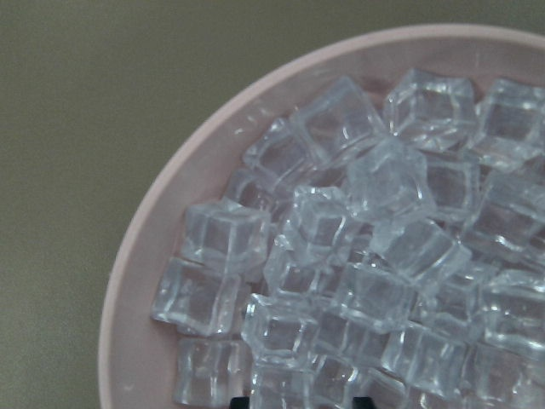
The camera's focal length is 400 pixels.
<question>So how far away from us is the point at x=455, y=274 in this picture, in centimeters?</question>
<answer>14.6 centimeters, roughly.</answer>
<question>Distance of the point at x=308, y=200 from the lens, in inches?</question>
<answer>Somewhere near 5.7 inches.</answer>
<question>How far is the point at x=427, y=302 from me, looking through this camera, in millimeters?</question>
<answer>I'd say 149 millimeters.</answer>
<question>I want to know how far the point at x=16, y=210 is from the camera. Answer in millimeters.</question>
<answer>About 214 millimeters.</answer>
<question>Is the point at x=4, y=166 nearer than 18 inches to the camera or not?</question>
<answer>yes</answer>
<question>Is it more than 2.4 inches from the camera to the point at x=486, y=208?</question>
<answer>yes</answer>
